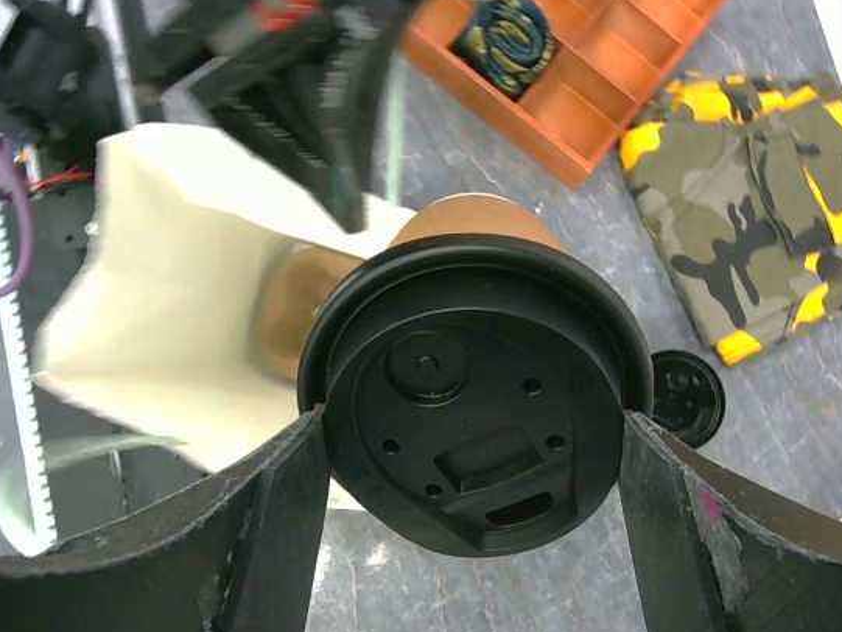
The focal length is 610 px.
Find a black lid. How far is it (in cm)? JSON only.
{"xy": [473, 365], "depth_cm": 13.5}
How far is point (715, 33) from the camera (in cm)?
65.7
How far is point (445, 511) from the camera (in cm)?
15.6
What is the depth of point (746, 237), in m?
0.58
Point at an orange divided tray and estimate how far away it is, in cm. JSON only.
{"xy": [626, 24], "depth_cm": 61.0}
